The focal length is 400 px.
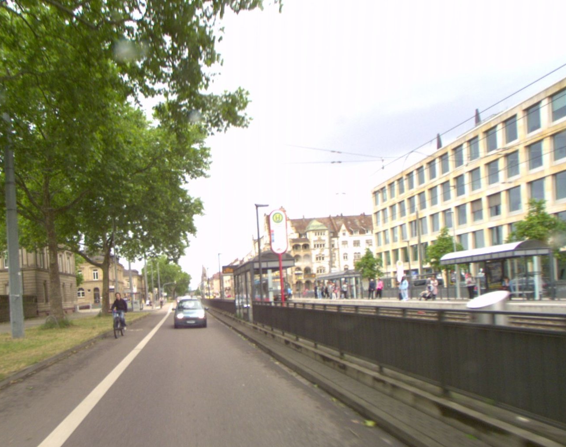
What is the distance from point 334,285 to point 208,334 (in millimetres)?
27809

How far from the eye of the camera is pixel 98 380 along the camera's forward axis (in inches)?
283

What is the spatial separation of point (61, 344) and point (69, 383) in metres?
6.44

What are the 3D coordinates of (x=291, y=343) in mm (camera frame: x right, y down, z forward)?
(176, 3091, 10331)

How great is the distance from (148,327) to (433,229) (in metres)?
52.8

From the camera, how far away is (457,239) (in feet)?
195

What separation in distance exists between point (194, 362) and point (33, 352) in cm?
549

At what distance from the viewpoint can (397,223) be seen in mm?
73852

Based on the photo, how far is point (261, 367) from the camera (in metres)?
8.83

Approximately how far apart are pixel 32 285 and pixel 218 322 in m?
25.9

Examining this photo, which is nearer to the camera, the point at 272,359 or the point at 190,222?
the point at 272,359

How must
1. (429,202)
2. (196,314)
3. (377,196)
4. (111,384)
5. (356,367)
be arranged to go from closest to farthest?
1. (356,367)
2. (111,384)
3. (196,314)
4. (429,202)
5. (377,196)

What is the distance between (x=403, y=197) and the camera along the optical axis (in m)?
72.3

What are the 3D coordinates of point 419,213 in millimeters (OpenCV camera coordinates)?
(16503, -622, 58547)

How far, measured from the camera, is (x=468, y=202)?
58.1 m

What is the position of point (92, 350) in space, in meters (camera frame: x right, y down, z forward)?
(-6.13, 4.00, 11.43)

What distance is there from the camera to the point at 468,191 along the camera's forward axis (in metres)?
58.0

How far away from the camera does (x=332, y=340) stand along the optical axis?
24.9 feet

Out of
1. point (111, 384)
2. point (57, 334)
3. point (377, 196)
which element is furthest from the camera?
point (377, 196)

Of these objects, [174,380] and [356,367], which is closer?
[356,367]

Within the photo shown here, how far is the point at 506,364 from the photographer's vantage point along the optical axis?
12.4ft

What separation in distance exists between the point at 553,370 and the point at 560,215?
161ft

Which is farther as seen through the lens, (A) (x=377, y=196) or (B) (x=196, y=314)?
(A) (x=377, y=196)
